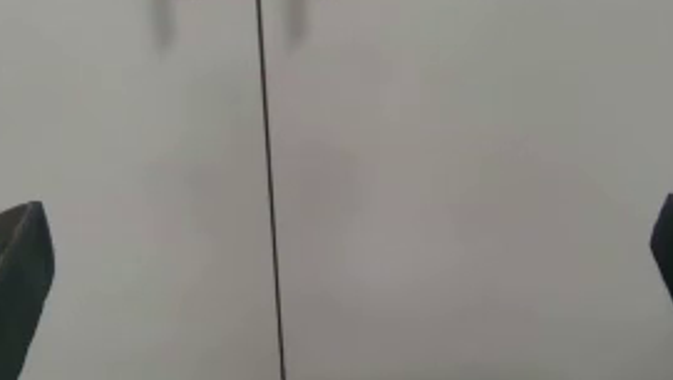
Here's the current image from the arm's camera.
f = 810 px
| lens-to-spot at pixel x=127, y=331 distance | 653 mm |
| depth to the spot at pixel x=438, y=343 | 684 mm |
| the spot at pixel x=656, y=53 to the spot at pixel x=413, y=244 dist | 211 mm |
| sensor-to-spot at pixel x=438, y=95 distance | 546 mm |
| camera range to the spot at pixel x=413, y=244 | 618 mm |
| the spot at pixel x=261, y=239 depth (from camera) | 606 mm |
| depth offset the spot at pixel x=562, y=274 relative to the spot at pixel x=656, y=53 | 105 mm |
